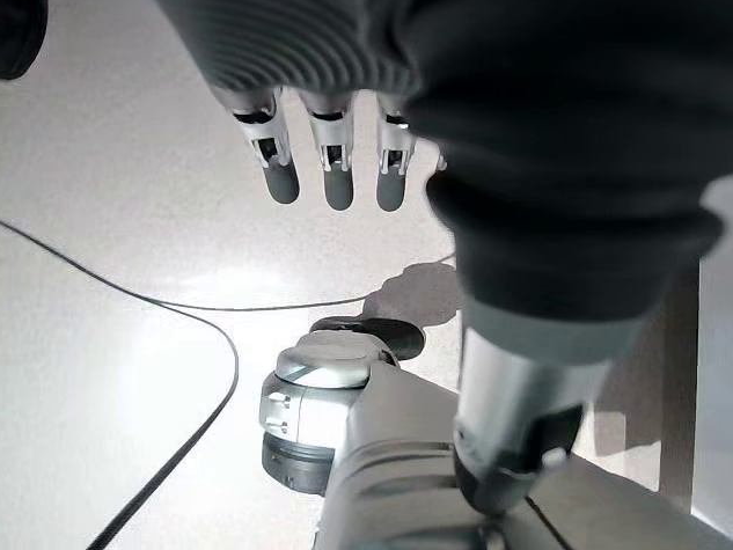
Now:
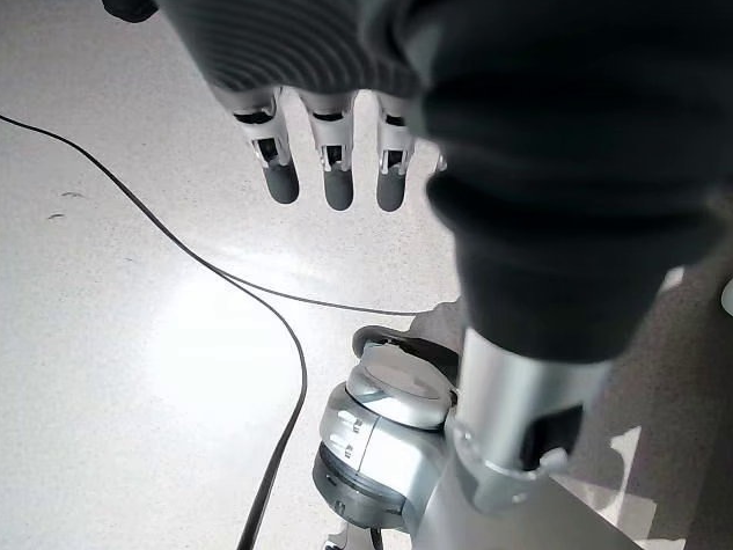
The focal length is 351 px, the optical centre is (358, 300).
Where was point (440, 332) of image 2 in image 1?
[392, 308]
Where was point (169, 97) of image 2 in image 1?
[66, 143]
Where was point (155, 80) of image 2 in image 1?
[47, 129]
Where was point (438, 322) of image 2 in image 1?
[385, 298]
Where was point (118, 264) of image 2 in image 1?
[55, 322]
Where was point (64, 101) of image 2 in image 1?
out of view
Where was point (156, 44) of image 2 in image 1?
[40, 93]
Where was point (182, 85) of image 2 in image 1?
[75, 127]
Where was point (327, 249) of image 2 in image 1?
[262, 255]
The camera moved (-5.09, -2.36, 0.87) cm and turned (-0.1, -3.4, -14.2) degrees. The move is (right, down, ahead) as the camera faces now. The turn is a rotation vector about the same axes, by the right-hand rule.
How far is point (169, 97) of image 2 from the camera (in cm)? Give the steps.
In image 1: (66, 143)
Lens distortion: small
Without the rotation = (66, 143) rotated by (0.1, 3.4, 14.2) degrees = (144, 87)
Shift in x = 144 − 169 = -25 px
Pixels from centre = 144 − 358 = -214 px
Depth = (focal length × move right − pixels from centre × move ahead) ÷ shift = (351 × (-5.09) − (-214) × 0.87) ÷ (-25) = (-1786.59 − (-186.18)) ÷ (-25) = -1600.41 ÷ (-25) = 64.0 cm
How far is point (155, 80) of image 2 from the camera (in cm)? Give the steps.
In image 1: (47, 129)
Lens distortion: small
Without the rotation = (47, 129) rotated by (0.1, 3.4, 14.2) degrees = (130, 70)
Shift in x = 130 − 155 = -25 px
Pixels from centre = 130 − 358 = -228 px
Depth = (focal length × move right − pixels from centre × move ahead) ÷ shift = (351 × (-5.09) − (-228) × 0.87) ÷ (-25) = (-1786.59 − (-198.36)) ÷ (-25) = -1588.23 ÷ (-25) = 63.5 cm
